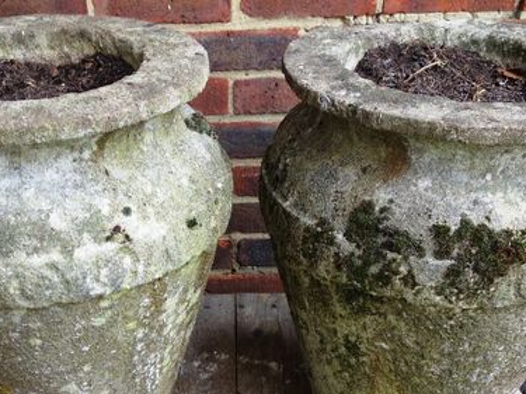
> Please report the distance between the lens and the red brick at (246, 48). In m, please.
Estimated at 1.836 m.
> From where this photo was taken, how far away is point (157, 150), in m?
Its depth is about 1.428 m.
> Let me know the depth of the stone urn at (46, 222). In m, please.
The depth is 1.333 m.
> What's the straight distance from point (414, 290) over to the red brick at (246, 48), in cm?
Close to 61.9 cm.
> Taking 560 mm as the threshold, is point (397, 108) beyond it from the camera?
Yes.
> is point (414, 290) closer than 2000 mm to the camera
Yes.
